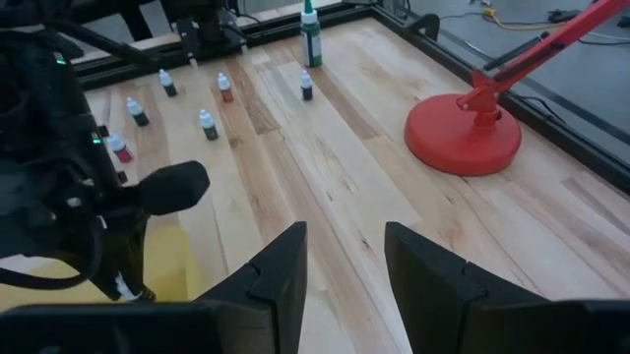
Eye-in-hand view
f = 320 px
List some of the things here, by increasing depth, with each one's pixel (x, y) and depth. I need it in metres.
red desk lamp: [470, 134]; 0.414 m
small dropper bottle: [208, 124]; 0.470 m
small dropper bottle: [135, 109]; 0.511 m
small dropper bottle: [306, 81]; 0.533 m
small dropper bottle: [224, 86]; 0.549 m
green glue bottle: [310, 26]; 0.563 m
small dropper bottle: [165, 80]; 0.567 m

